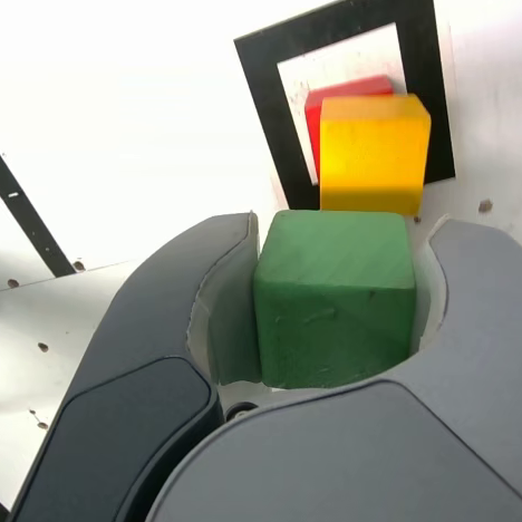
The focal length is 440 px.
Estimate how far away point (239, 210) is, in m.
0.278
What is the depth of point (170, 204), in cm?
28.3
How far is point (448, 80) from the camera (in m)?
0.221
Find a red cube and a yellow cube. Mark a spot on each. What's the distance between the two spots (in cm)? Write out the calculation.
Red cube: at (377, 84), depth ~ 21.3 cm
Yellow cube: at (375, 135), depth ~ 16.5 cm
Offset in the image plane ~ 4.2 cm
Depth offset = 21.3 - 16.5 = 4.8 cm
Total distance = sqrt(offset in the image plane**2 + depth offset**2) = sqrt(4.2**2 + 4.8**2) = 6.4 cm
